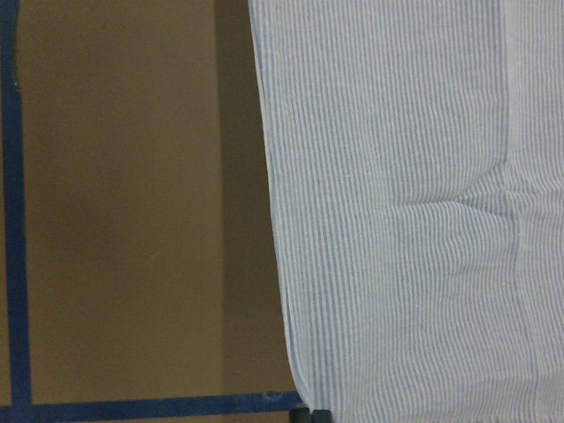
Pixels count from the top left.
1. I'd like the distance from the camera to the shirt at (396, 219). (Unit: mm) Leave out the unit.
213
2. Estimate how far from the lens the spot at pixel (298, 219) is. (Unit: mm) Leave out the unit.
193
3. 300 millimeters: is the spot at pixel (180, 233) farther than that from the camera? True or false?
False
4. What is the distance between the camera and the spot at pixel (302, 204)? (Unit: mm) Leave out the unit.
195
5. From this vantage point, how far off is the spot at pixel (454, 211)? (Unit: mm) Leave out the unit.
219
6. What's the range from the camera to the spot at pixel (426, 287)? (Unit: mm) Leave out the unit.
216
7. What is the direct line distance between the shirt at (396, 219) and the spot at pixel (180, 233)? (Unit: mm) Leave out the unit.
112
